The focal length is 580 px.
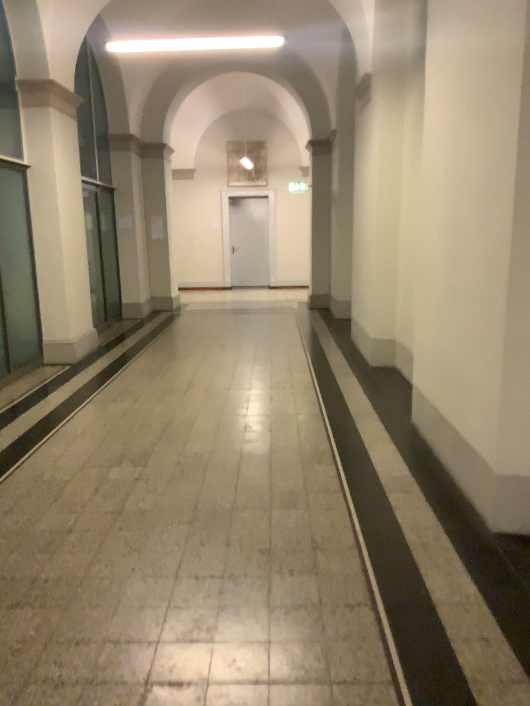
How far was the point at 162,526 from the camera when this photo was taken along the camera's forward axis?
2904 millimetres

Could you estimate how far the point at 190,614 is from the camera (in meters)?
2.23

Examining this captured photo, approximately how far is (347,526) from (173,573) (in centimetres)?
89

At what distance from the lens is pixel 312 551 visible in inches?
105

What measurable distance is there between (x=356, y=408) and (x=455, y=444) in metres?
1.47

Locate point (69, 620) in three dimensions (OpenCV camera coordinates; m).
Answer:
(-0.74, 1.05, 2.21)

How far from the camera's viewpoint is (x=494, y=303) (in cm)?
273

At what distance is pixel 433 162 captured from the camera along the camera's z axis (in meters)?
3.81

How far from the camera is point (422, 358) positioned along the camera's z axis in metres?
4.16

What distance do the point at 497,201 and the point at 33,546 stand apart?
270 centimetres

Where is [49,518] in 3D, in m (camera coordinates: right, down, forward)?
(-1.11, 0.90, 3.01)

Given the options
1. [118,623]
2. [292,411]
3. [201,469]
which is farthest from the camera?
[292,411]

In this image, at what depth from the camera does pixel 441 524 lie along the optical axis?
2873 millimetres

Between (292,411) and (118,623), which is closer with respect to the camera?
(118,623)

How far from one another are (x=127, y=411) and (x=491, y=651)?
11.2 ft

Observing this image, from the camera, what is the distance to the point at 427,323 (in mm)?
4020

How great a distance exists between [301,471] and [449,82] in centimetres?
245

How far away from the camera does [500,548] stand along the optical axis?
2.64 meters

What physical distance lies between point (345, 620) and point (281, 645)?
0.90ft

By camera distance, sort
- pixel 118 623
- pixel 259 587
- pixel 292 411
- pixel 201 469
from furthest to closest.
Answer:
1. pixel 292 411
2. pixel 201 469
3. pixel 259 587
4. pixel 118 623

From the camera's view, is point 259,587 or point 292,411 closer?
point 259,587

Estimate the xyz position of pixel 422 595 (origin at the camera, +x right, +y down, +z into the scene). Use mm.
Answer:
(627, 992, 2307)

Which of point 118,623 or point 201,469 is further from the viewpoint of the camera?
point 201,469
